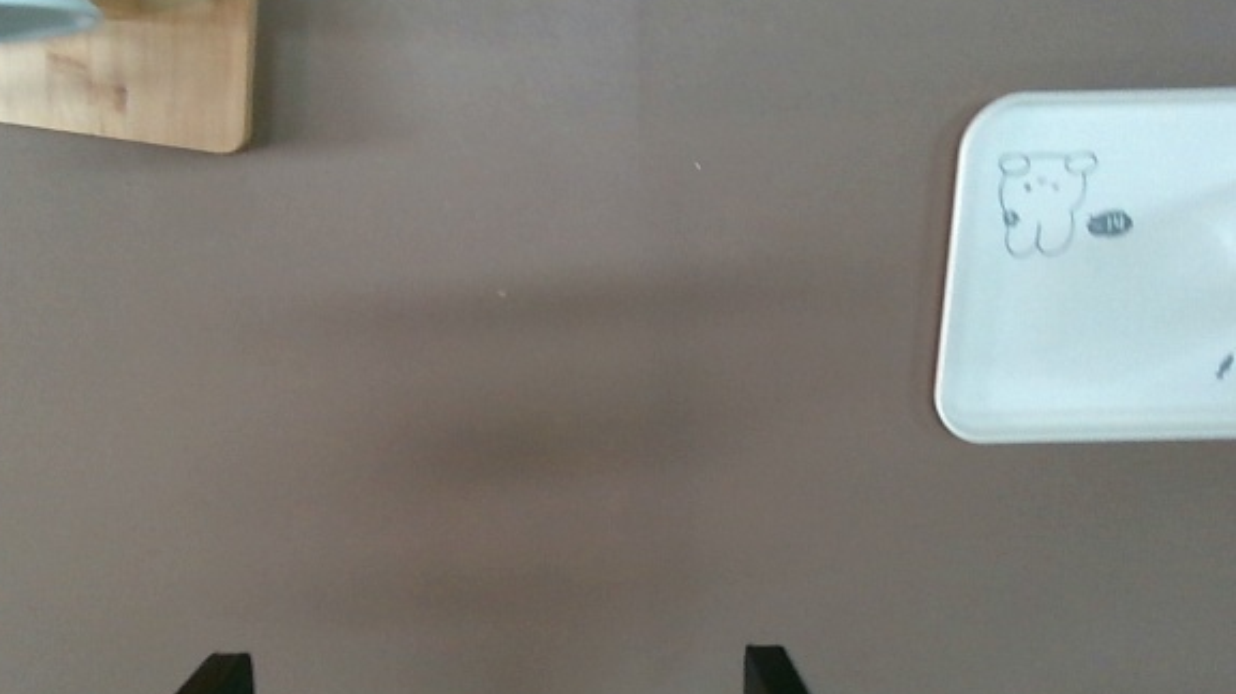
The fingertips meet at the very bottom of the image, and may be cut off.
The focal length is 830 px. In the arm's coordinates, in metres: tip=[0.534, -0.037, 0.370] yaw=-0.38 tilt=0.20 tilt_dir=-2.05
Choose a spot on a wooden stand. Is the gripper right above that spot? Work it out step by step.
Wooden stand: at (157, 76)
Spot straight below the gripper: (550, 283)
Offset right in the picture: about -0.225 m
Offset up in the picture: about 0.130 m
Picture right, in the arm's axes = (cos(yaw), sin(yaw)) = (cos(-0.38), sin(-0.38)) = (0.929, -0.371)
Picture up, in the arm's axes = (-sin(yaw), cos(yaw)) = (0.371, 0.929)
Move = offset right * picture right + offset up * picture up = -0.225 * (0.929, -0.371) + 0.130 * (0.371, 0.929) = (-0.161, 0.204) m
New position = tip + move = (0.534, -0.037) + (-0.161, 0.204) = (0.373, 0.167) m
Length of the move = sqrt((-0.161)^2 + 0.204^2) = 0.260 m
Lined up (within 0.02 m)? 0.260 >= 0.02, so no
